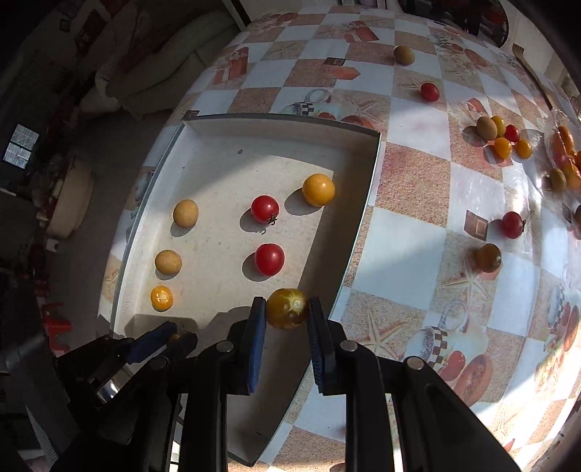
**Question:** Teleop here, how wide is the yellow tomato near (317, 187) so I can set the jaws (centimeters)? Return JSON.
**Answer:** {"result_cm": 2.4}

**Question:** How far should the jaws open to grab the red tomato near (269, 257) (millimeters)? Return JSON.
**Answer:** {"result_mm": 22}

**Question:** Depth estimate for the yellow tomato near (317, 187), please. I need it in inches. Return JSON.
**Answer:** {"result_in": 6.2}

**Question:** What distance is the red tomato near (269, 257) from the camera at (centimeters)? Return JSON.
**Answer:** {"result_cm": 16.0}

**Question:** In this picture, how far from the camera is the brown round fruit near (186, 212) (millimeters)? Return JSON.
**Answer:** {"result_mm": 190}

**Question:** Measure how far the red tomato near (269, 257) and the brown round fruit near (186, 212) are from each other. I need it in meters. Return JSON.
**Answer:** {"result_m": 0.094}

